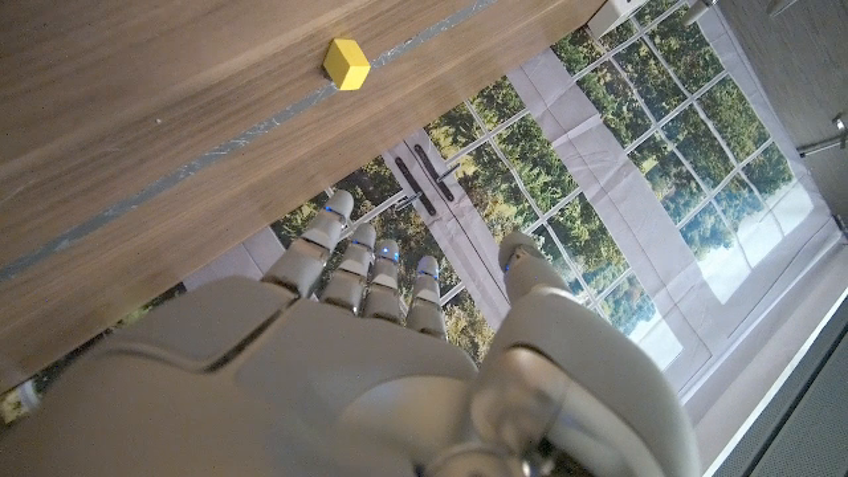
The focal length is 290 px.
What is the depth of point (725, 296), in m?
0.685
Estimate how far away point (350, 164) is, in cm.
50.2
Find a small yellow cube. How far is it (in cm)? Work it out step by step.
Location: (346, 64)
Endpoints: (329, 75), (362, 53)
Span in pixels = √((362 - 329)² + (75 - 53)²) = 40 px
Actual span ≈ 3.3 cm
Depth = focal length · actual span / span in pixels = 290 · 3.3 / 40 = 23.9 cm
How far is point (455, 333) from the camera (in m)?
0.557
